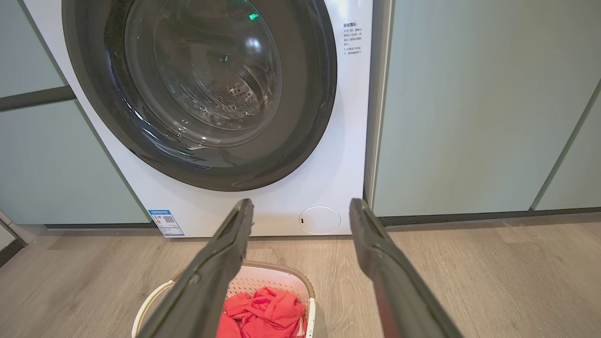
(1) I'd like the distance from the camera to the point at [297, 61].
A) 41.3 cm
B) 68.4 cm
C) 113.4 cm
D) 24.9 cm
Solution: A
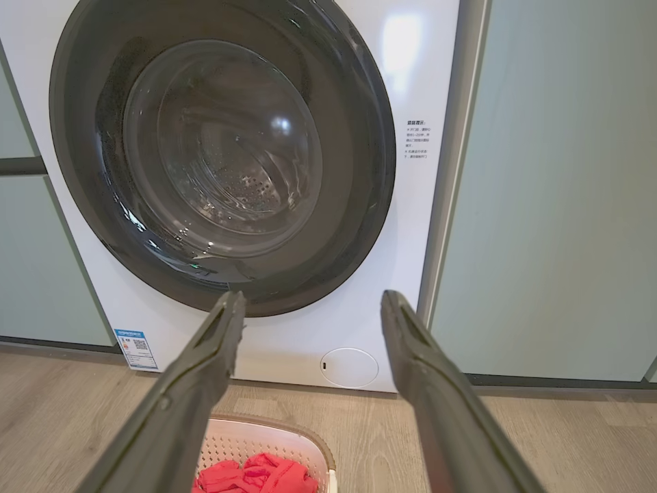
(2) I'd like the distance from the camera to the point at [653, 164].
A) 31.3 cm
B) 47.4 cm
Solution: B
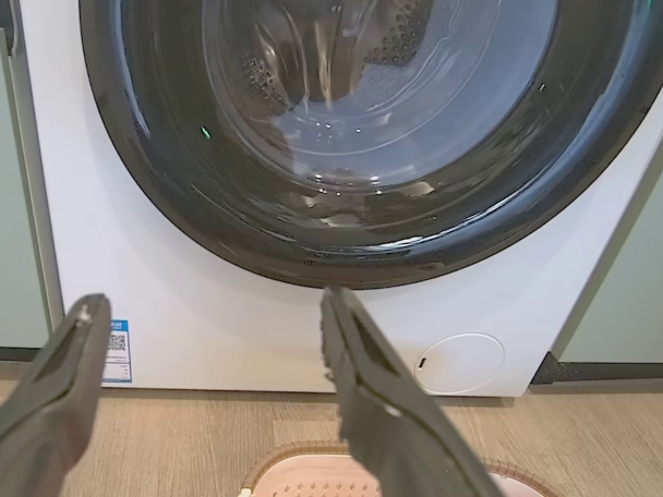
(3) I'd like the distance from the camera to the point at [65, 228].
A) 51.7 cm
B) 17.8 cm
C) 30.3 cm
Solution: A
